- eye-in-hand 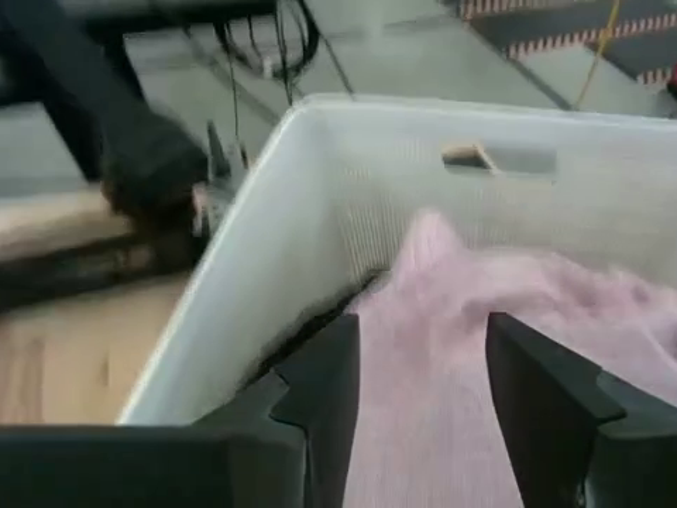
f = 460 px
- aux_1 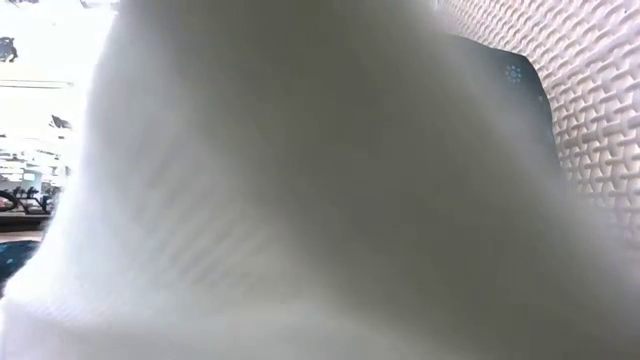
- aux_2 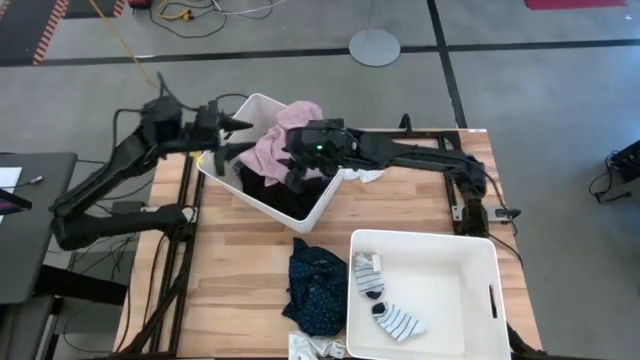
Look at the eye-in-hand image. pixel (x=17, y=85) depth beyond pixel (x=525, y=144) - 35 cm
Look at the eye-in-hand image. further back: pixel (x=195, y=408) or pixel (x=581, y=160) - pixel (x=581, y=160)
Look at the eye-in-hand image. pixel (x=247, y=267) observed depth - 27 cm
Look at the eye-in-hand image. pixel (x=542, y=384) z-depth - 7 cm
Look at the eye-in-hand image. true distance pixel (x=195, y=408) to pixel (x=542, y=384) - 20 cm
